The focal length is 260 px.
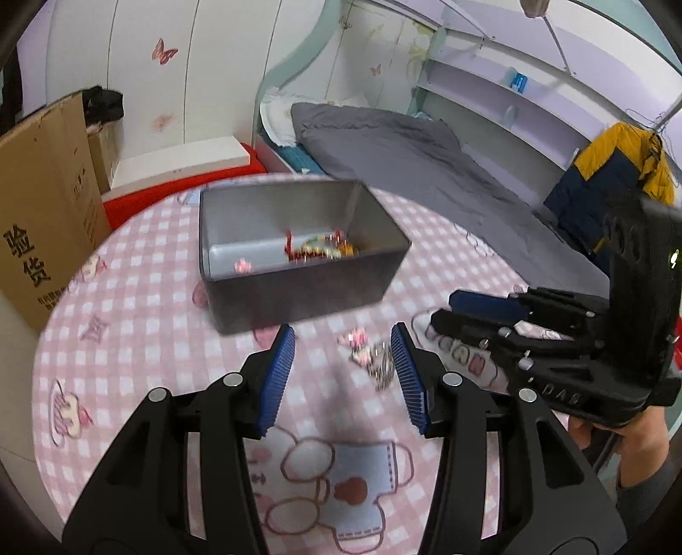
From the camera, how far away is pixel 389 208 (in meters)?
0.343

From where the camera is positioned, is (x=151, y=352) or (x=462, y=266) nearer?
(x=151, y=352)

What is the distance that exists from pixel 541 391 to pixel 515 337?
0.131 feet

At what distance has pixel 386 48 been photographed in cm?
121.2

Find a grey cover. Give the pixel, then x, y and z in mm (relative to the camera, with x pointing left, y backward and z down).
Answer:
(426,157), at (-384, -1105, -484)

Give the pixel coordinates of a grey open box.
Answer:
(307, 294)

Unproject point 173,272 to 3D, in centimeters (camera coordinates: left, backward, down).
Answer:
(14.7, -19.5, 0.8)

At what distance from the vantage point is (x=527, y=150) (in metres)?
1.145

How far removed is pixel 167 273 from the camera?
0.193 metres

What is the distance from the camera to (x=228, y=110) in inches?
41.96

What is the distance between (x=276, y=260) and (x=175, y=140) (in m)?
1.236

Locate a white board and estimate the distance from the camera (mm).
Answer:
(183, 164), 892 mm

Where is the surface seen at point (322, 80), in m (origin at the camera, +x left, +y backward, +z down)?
(0.116, -1.209, -1.013)

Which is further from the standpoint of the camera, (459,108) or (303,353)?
(459,108)

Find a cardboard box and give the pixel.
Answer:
[46,205]

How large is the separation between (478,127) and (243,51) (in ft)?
4.708

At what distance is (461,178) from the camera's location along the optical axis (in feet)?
3.449

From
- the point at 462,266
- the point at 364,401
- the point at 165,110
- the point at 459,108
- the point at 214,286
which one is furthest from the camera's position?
the point at 459,108

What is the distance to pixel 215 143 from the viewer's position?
1.073m

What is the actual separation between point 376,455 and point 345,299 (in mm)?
116

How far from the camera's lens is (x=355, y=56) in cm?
118.0
